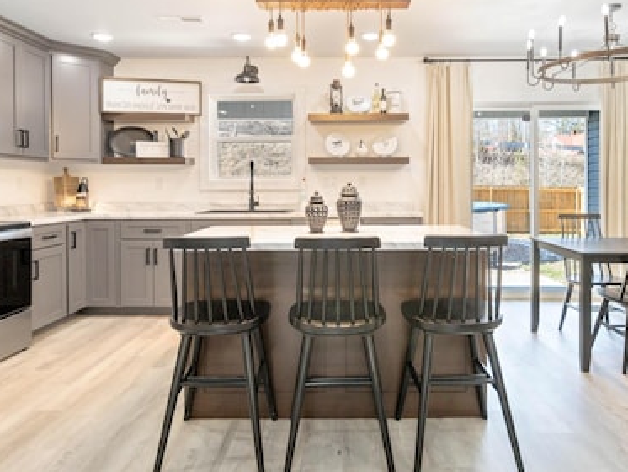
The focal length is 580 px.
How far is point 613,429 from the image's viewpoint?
107 inches

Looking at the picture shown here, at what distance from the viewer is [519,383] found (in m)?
3.37

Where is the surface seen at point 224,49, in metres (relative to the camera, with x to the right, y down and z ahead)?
(-0.83, -1.74, 5.36)

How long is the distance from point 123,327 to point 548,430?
3.46 m

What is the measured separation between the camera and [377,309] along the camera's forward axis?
96.0 inches

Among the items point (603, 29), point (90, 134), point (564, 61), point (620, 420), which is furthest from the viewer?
point (90, 134)

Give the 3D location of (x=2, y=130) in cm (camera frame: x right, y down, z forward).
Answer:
(-236, -80, 448)

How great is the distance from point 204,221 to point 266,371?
2523 mm

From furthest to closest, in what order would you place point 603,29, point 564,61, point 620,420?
1. point 603,29
2. point 564,61
3. point 620,420

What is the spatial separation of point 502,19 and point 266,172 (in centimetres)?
262

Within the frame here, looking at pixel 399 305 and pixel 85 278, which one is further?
pixel 85 278

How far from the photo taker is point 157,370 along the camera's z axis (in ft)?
12.4

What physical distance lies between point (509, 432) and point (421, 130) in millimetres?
3735

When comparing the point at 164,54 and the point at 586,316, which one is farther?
the point at 164,54

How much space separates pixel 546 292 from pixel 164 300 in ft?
12.3

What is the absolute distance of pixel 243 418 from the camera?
2.95 meters

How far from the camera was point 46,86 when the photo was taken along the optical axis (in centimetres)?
510

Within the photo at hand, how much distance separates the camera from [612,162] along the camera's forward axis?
17.8 feet

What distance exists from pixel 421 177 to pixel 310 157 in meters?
1.11

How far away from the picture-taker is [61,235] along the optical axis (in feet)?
16.0

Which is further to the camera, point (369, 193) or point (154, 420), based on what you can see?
point (369, 193)

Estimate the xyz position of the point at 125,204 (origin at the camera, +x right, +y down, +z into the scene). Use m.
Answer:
(-1.86, -0.32, 5.82)

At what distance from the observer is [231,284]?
2910mm
